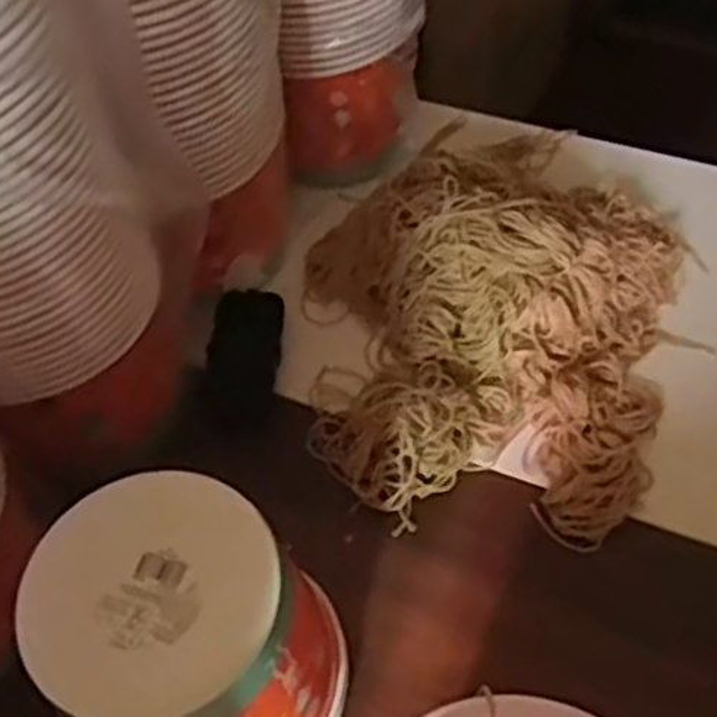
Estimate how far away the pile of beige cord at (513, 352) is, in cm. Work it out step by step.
Opposite edges: (564, 131), (564, 545)
Actual size ≈ 30.2 cm
Apparent size = 545 - 131 = 414 px
Focal length ≈ 930 px
Depth = focal length × actual size / apparent size = 930 × 30.2 / 414 = 67.8 cm
